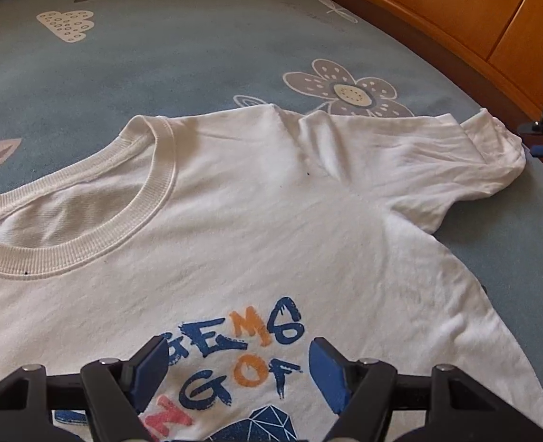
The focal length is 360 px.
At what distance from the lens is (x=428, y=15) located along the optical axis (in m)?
0.54

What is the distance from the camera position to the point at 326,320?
0.20 metres

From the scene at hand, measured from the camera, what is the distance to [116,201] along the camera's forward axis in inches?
8.09

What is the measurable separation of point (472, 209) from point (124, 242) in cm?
31.3

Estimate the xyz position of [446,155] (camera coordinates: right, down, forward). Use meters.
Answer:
(0.194, -0.075, 0.354)

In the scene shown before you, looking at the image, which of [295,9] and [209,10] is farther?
[295,9]

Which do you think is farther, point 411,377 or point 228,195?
point 228,195

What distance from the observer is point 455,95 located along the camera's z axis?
506 mm

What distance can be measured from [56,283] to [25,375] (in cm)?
10.5

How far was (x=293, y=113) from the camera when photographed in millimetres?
313

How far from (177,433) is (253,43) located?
0.41m

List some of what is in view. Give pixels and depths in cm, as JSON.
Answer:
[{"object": "shirt", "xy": [195, 244], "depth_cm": 20.3}, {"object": "bed", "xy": [148, 49], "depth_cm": 33.6}]

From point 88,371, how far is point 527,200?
0.49m

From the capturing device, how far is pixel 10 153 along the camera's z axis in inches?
8.20

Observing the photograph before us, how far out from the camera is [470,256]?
274mm

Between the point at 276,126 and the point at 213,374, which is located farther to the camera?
the point at 276,126

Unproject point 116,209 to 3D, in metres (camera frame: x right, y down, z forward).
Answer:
(-0.095, -0.009, 0.204)

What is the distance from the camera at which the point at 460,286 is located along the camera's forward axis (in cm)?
23.4
